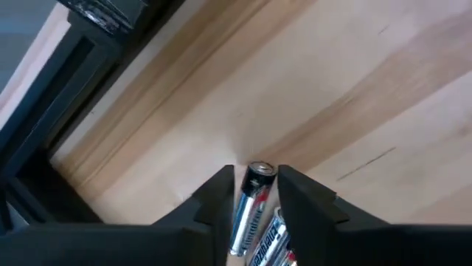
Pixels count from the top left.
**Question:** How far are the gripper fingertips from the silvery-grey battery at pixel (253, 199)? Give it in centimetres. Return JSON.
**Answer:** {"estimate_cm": 1.3}

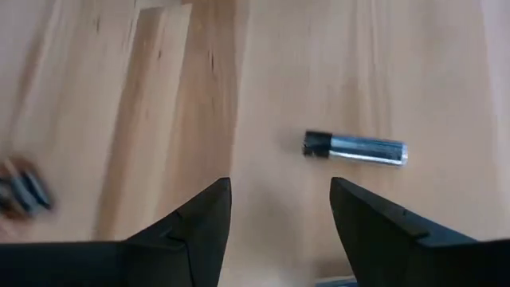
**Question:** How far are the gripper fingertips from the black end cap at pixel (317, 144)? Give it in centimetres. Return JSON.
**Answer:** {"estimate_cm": 3.6}

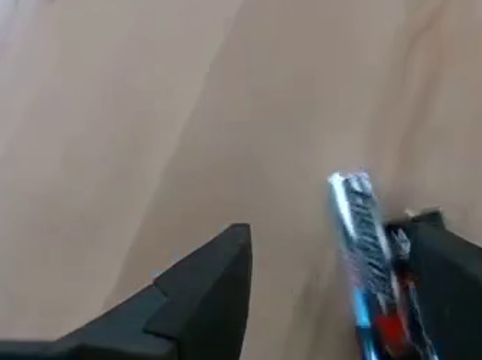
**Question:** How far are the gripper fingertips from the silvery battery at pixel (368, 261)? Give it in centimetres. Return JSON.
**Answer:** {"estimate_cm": 1.0}

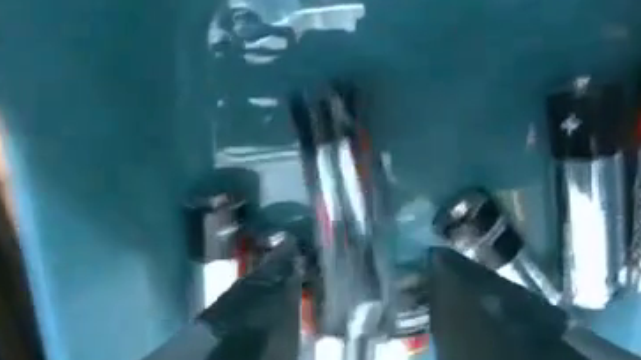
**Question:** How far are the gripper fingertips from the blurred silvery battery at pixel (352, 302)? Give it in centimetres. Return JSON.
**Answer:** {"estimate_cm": 2.4}

